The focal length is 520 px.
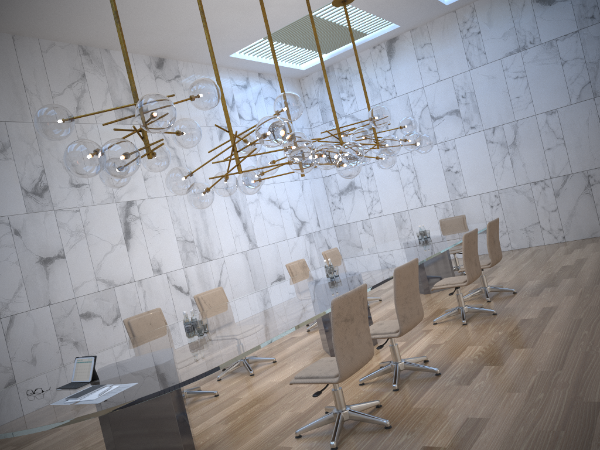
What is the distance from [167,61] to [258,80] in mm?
2560

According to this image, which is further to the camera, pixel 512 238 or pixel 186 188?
pixel 512 238

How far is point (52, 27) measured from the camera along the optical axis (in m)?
7.25

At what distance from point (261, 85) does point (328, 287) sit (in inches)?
291

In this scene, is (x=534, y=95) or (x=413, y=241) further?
(x=534, y=95)

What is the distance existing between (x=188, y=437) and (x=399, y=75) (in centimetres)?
958

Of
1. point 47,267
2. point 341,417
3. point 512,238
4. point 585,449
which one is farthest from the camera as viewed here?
point 512,238

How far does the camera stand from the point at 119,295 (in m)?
7.74

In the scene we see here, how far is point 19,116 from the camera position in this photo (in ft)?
23.1

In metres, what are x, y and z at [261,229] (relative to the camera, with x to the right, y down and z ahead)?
(-0.80, 0.09, 10.63)

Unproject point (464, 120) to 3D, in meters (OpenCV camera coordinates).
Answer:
(3.41, -2.16, 10.73)

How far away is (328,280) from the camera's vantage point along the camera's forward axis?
5856 millimetres

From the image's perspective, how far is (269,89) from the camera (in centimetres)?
1177

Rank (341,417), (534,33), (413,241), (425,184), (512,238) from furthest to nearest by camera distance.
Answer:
(425,184)
(512,238)
(534,33)
(413,241)
(341,417)

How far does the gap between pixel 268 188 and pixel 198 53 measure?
306 cm

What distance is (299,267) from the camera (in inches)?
308

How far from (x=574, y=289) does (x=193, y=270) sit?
5.83m

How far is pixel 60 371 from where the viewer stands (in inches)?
162

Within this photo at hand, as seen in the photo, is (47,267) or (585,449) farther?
(47,267)

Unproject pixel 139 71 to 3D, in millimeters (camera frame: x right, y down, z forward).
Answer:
(-2741, -2621, 8855)

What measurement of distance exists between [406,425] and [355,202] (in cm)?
906

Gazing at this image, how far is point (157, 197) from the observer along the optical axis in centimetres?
868

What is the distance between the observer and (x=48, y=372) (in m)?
4.18
